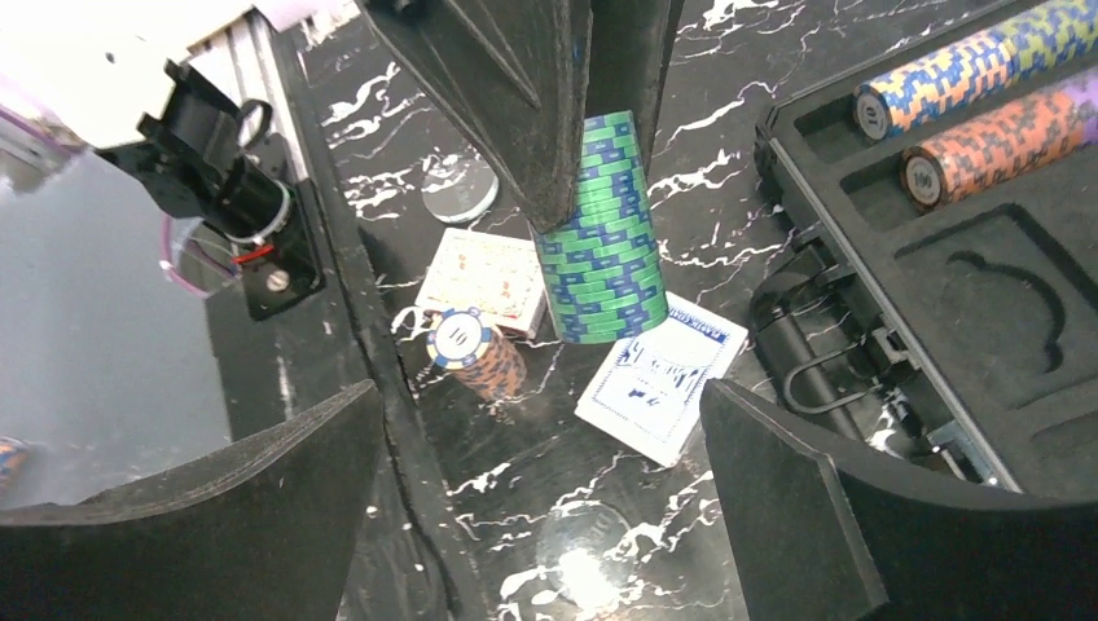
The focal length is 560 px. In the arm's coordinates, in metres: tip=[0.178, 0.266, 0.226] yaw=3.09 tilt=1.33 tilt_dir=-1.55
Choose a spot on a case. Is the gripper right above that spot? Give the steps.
Case: pixel (962, 281)
Spot straight below the gripper: (629, 493)
Error right in the image ≈ 0.190 m
Error up in the image ≈ 0.094 m
Image right, in the arm's axes = (cos(yaw), sin(yaw)) = (cos(3.09), sin(3.09)) = (-0.999, 0.052)
Image up, in the arm's axes = (-sin(yaw), cos(yaw)) = (-0.052, -0.999)
Move = error right × image right + error up × image up = 0.190 × (-0.999, 0.052) + 0.094 × (-0.052, -0.999) = (-0.195, -0.084) m
Target = tip + move = (0.178, 0.266) + (-0.195, -0.084) = (-0.017, 0.182) m
Length of the move = √((-0.195)² + (-0.084)²) = 0.212 m
Lined up (within 0.02 m)? 0.212 ≥ 0.02, so no
